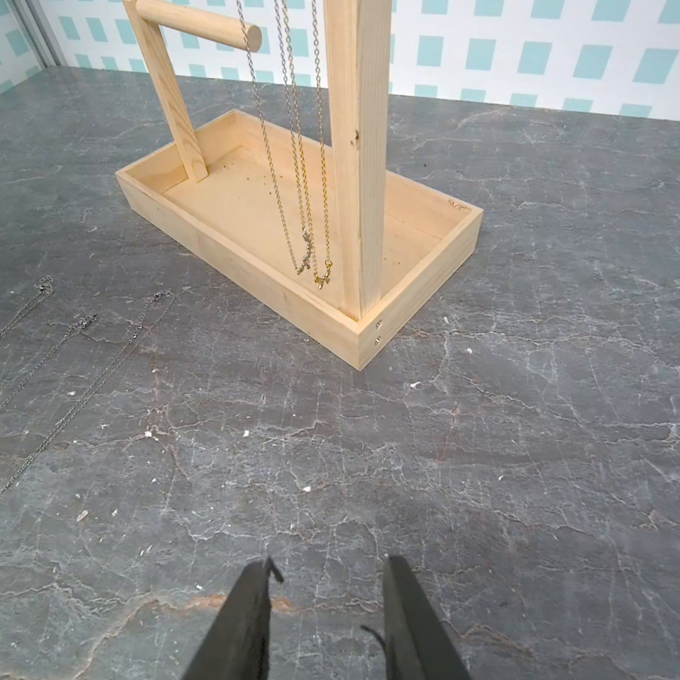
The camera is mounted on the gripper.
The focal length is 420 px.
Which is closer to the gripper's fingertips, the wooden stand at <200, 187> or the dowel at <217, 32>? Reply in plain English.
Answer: Among the wooden stand and the dowel at <217, 32>, the end effector's fingertips are closer to the dowel.
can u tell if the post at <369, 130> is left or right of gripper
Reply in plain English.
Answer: Relative to the end effector, the post at <369, 130> falls on the right.
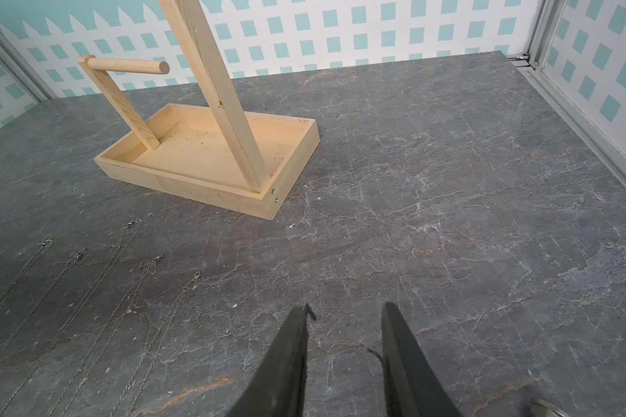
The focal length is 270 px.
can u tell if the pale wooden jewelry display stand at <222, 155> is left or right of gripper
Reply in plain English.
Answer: Relative to the end effector, the pale wooden jewelry display stand falls on the left.
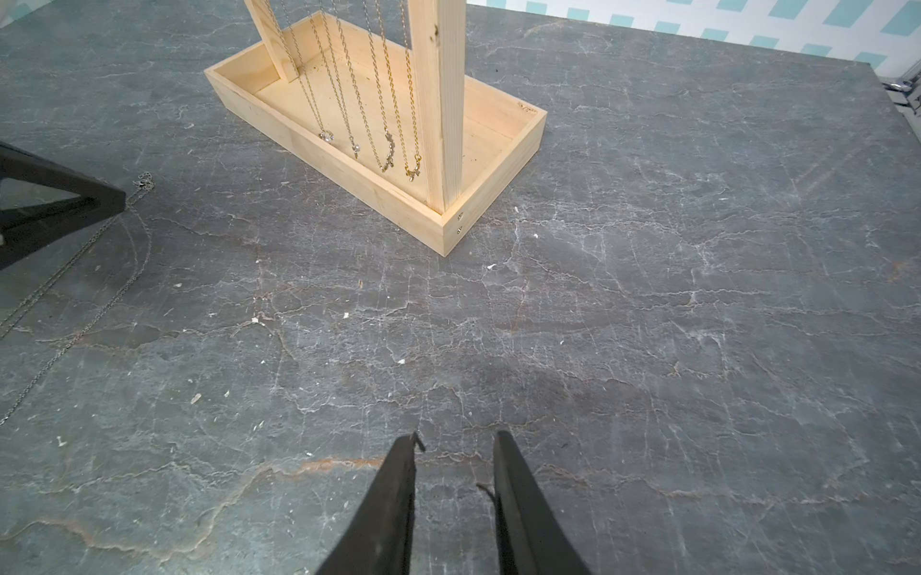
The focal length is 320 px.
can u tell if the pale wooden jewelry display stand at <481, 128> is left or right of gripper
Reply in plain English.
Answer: Relative to the end effector, the pale wooden jewelry display stand falls on the right.
